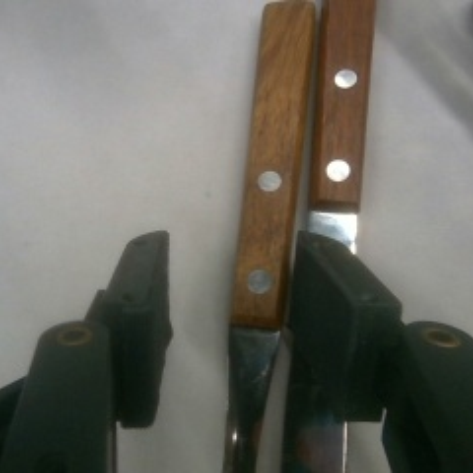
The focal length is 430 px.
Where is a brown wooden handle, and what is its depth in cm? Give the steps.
Position in the image: (286, 32)
Endpoints: (246, 160), (299, 166)
Size in the image = √((299 - 246)² + (166 - 160)²) = 53 px
True size ≈ 1.4 cm
Distance = focal length × true size / size in the image = 430 × 1.4 / 53 = 11.4 cm
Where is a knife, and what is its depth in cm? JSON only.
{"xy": [314, 428], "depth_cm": 10.4}
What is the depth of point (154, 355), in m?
0.072
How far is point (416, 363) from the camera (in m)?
0.060
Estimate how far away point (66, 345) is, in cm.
6.5
